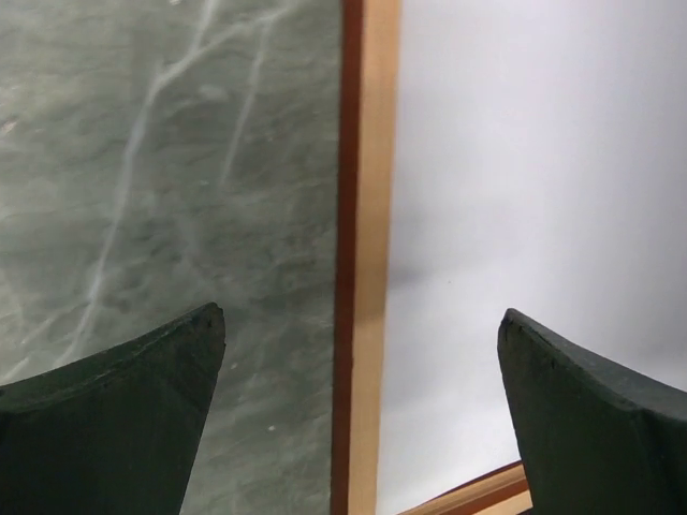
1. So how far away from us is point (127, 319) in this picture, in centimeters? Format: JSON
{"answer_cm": 16.8}
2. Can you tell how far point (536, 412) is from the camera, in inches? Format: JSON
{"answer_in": 4.3}
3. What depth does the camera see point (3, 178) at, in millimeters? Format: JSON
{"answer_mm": 144}
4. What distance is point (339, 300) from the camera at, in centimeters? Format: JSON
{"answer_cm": 19.9}
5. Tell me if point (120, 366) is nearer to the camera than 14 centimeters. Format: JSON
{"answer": true}
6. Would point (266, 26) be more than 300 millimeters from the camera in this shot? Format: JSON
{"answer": false}
